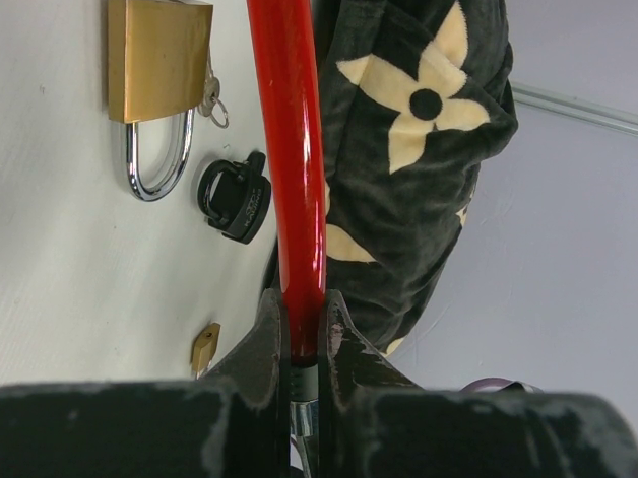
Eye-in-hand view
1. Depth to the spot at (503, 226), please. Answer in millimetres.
Estimated at 870 mm.
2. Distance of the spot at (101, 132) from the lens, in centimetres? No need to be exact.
It's about 19 cm away.
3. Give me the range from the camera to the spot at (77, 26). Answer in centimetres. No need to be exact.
Depth: 16 cm.
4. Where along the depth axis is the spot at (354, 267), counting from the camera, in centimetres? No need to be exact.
Close to 54 cm.
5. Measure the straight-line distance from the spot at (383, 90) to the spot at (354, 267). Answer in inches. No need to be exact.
I'd say 8 in.
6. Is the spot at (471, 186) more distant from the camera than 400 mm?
yes
